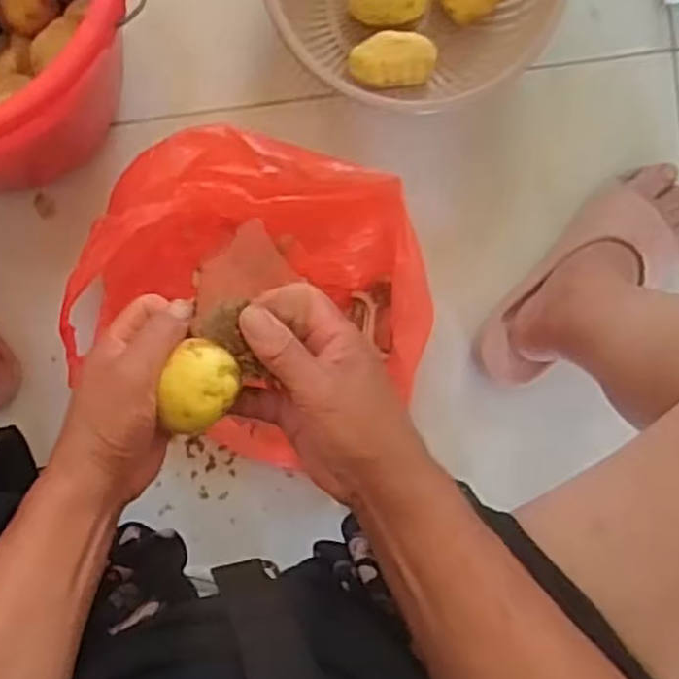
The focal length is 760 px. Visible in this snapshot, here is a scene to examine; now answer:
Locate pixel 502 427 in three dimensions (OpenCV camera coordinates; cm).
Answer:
(14.9, 8.9, 75.4)

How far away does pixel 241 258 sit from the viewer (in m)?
0.408

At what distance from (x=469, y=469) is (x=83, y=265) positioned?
1.336 ft

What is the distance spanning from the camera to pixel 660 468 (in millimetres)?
384

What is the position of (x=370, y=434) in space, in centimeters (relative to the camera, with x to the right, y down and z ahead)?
(1.3, 5.0, 38.6)

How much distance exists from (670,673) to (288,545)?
0.411m

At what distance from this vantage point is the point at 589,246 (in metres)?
0.735

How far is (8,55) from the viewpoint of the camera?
0.599 m

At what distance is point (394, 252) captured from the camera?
0.692 metres

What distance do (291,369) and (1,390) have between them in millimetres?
411

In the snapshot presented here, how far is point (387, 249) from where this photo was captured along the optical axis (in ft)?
2.273

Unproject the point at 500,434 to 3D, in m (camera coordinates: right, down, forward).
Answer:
(0.147, 0.096, 0.754)

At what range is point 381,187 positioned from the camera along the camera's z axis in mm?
667

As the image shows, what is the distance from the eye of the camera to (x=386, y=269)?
0.701 m

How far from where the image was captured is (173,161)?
0.664 meters

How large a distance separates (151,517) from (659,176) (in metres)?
0.572
